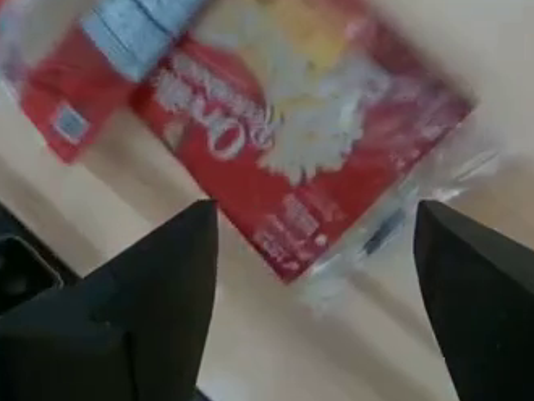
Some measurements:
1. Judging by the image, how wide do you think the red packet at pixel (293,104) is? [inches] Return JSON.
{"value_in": 4.3}
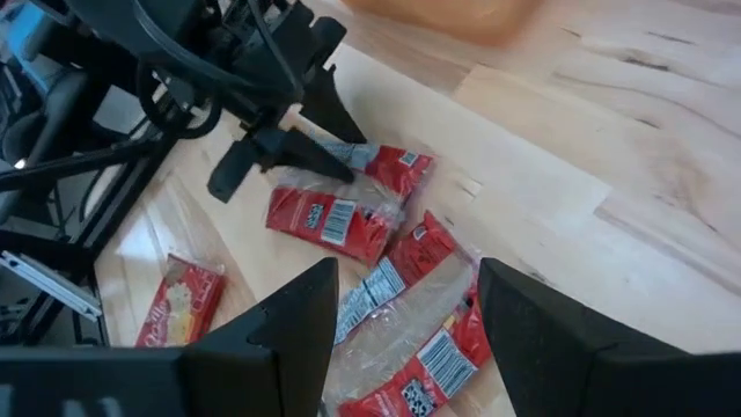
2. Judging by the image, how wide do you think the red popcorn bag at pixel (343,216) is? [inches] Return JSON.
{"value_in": 2.4}
